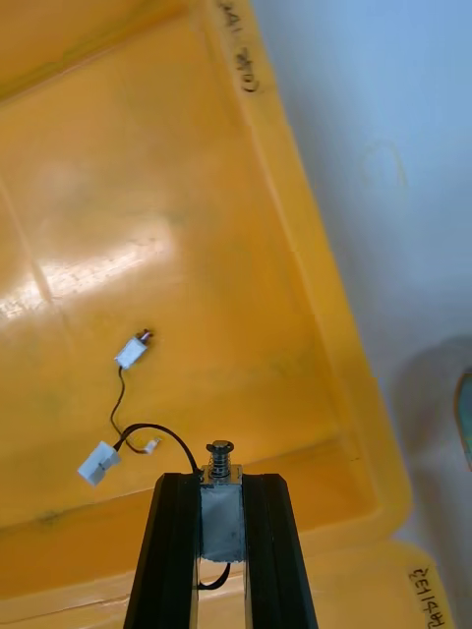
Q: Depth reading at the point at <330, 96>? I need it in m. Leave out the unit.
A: 0.21
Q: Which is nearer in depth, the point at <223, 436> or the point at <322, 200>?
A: point at <322, 200>
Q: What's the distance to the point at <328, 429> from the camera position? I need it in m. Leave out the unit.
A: 0.25
